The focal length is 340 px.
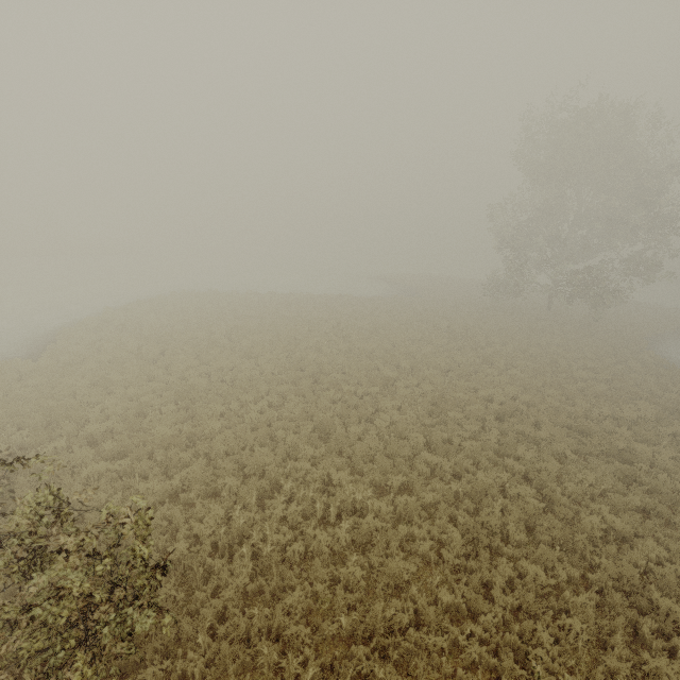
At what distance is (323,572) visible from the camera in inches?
300

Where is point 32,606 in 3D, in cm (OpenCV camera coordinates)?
(-372, 322, 411)

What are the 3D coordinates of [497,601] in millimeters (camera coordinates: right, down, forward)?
(3372, 5597, 7266)

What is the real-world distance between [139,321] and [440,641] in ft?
76.5

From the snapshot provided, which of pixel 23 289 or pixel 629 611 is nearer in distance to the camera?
pixel 629 611

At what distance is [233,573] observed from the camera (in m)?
7.62

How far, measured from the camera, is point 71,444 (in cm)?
1073

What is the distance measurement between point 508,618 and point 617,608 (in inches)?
99.2

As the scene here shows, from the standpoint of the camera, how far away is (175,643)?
639 centimetres

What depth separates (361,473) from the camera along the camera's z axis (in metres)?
10.9

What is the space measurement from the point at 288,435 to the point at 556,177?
28.8m

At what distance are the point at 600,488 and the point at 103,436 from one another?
16687mm

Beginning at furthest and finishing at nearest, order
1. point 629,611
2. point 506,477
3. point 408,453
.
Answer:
point 408,453 → point 506,477 → point 629,611

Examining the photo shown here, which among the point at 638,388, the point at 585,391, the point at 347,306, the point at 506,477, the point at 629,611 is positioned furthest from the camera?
the point at 347,306

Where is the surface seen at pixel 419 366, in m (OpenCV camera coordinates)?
(4.39, 1.45, 18.88)

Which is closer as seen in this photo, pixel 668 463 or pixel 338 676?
pixel 338 676

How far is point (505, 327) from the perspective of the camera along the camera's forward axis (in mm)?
27906

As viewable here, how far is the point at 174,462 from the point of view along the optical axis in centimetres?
1049

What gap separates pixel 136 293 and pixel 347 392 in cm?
2675

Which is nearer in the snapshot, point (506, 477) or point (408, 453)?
point (506, 477)

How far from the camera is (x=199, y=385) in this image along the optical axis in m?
15.1
